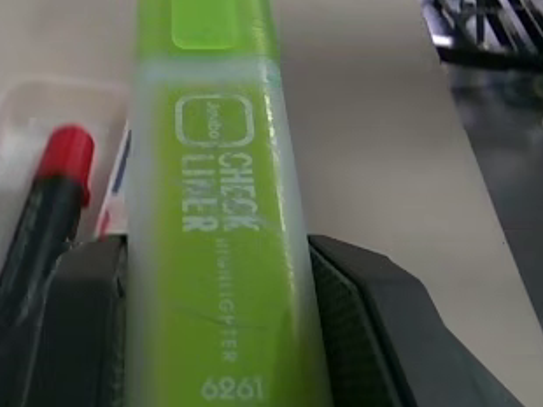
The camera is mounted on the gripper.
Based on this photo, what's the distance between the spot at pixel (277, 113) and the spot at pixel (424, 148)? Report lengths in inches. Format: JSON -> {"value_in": 7.9}
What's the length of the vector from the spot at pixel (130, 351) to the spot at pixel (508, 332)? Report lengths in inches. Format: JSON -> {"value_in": 6.8}
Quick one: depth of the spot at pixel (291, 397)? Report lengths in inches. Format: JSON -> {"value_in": 3.0}
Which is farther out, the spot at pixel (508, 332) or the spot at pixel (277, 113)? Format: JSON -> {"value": "spot at pixel (508, 332)"}
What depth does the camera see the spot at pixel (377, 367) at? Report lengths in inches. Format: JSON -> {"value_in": 2.7}
